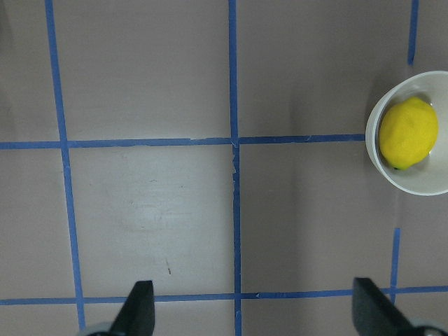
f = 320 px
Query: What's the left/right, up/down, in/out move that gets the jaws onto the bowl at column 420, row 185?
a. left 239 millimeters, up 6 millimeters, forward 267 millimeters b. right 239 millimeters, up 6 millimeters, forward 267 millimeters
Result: b. right 239 millimeters, up 6 millimeters, forward 267 millimeters
